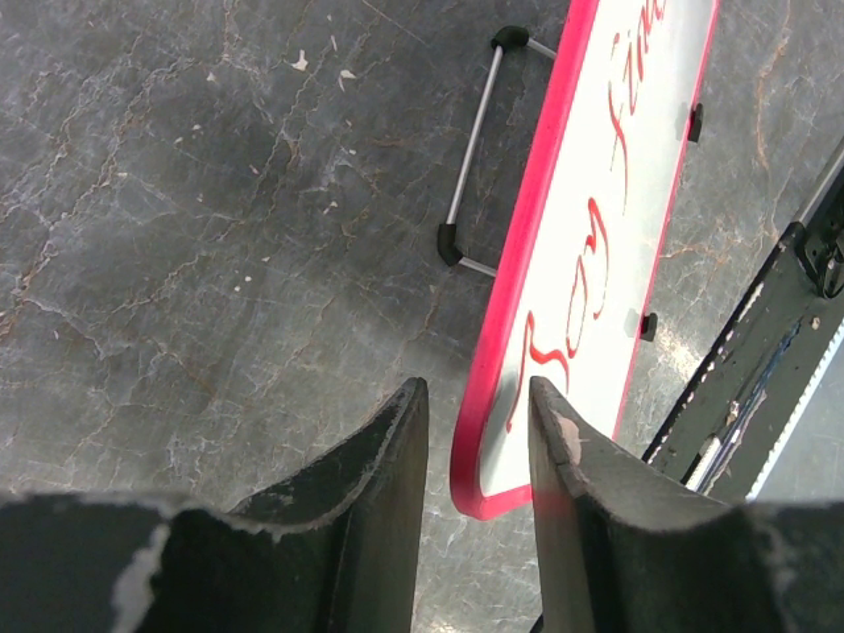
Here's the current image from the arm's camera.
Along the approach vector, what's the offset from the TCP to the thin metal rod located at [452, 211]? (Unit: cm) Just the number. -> 18.8
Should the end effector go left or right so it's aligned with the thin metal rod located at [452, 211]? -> left
